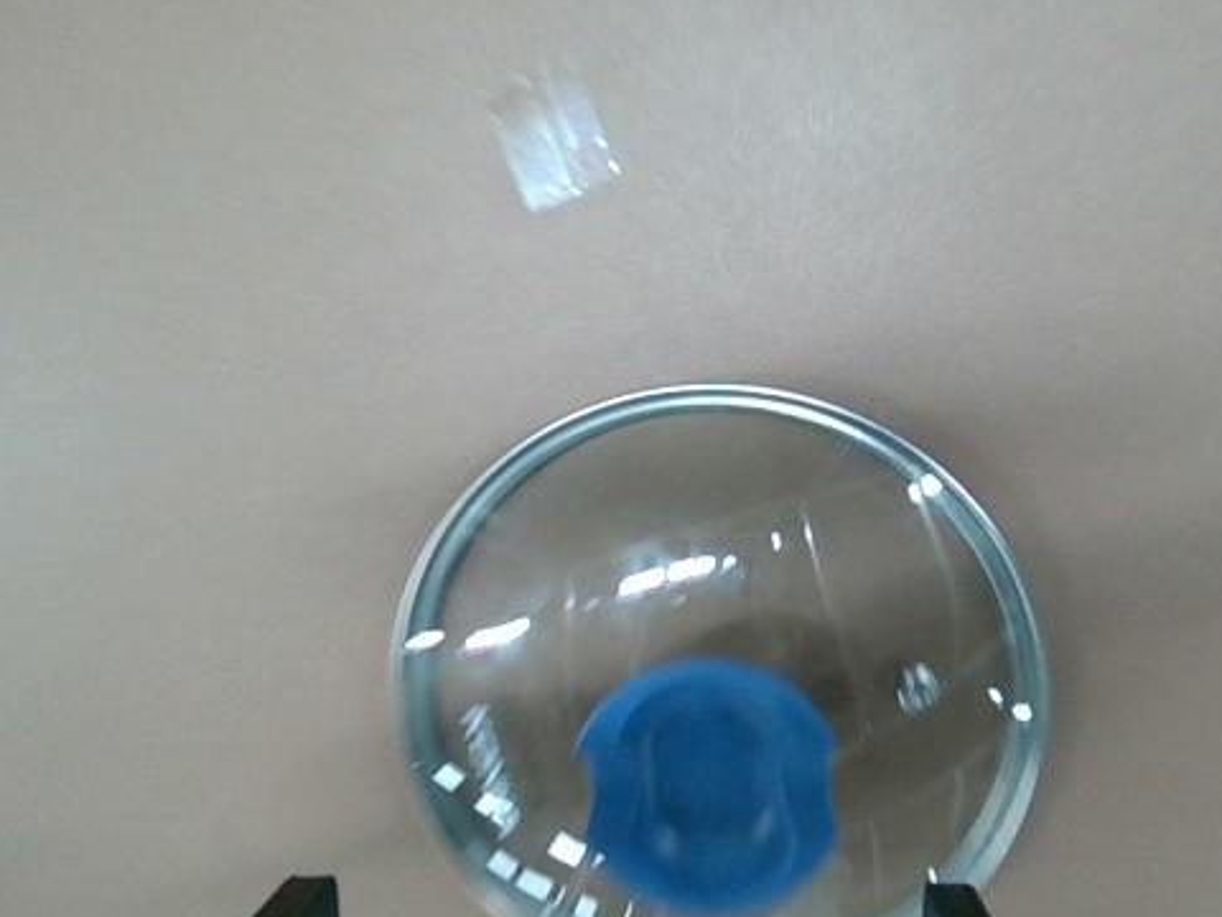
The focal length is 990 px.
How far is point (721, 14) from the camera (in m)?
0.227
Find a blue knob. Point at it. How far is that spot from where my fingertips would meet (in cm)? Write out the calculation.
Where the fingertips would meet: pixel (636, 901), depth ≈ 16.4 cm
Blue knob: pixel (703, 785), depth ≈ 21.7 cm
Forward = object depth - fingertip depth = 21.7 - 16.4 = 5.3 cm
Right of the fingertips ≈ 1.2 cm
Down from the fingertips ≈ -0.6 cm
Total distance = sqrt(forward^2 + right^2 + down^2) = sqrt(5.3^2 + 1.2^2 + (-0.6)^2) = 5.5 cm
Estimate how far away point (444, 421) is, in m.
0.251
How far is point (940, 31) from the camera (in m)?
0.225
